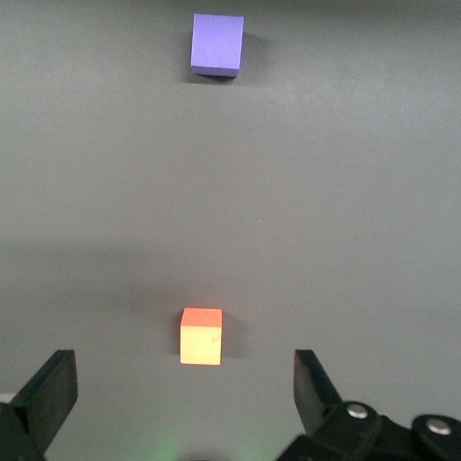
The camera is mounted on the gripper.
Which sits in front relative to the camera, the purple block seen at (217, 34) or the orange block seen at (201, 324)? The purple block
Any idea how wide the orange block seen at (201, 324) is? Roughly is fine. Approx. 6 cm
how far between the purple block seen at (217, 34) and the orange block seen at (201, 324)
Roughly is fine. Approx. 39 cm
